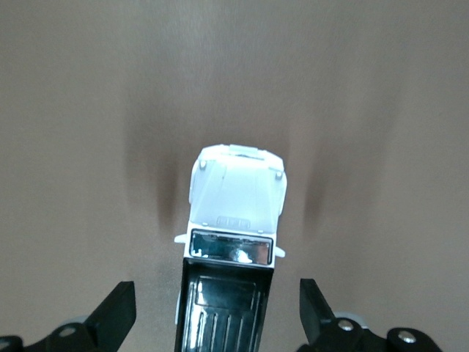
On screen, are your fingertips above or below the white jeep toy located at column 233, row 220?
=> below
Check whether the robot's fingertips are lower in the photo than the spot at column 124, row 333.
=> no
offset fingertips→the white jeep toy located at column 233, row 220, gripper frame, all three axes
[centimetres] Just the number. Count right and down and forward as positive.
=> [+0.9, -4.5, -2.4]
